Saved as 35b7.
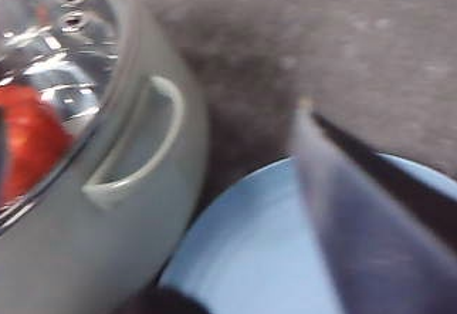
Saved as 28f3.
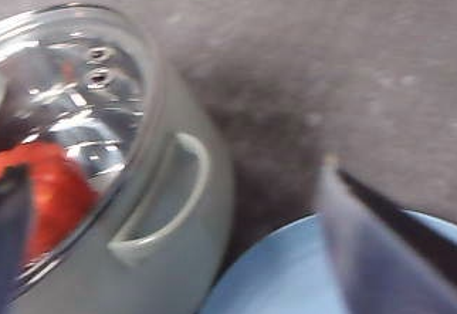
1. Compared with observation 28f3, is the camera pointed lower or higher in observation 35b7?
lower
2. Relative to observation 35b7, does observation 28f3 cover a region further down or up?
up
